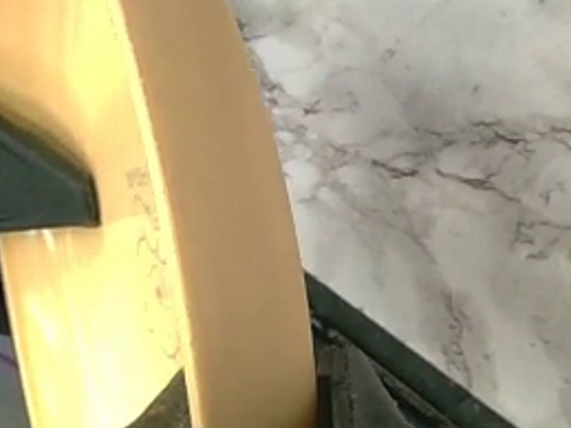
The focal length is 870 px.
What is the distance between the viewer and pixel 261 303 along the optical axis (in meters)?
0.107

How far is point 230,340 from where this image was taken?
103 millimetres

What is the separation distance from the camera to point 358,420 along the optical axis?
10.6cm

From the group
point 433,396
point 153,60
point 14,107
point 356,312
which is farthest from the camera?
point 356,312

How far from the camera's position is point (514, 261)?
33.2cm

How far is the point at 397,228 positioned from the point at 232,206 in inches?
11.23

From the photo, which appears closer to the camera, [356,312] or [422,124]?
[422,124]

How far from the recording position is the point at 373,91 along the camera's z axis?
403 millimetres

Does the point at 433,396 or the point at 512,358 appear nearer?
the point at 512,358

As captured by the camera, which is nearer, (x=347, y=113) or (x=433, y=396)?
(x=433, y=396)

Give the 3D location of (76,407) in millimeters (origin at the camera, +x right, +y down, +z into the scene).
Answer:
(-60, 55, 246)

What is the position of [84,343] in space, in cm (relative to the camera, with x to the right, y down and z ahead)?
(-5.7, 3.7, 24.6)

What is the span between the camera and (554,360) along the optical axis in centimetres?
31.4

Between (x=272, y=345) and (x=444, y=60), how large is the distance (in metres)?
0.281

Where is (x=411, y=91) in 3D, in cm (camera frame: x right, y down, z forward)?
(5.6, -5.4, 38.3)

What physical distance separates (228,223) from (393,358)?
0.297 m

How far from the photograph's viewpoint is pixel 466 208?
354mm

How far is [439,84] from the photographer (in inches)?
14.52

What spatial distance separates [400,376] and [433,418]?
0.025 metres

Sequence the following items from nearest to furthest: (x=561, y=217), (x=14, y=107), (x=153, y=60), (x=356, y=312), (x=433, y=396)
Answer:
(x=153, y=60) → (x=14, y=107) → (x=561, y=217) → (x=433, y=396) → (x=356, y=312)

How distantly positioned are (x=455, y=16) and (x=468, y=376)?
150 millimetres

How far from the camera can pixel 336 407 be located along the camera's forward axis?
0.115 metres

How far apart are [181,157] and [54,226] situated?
150 millimetres
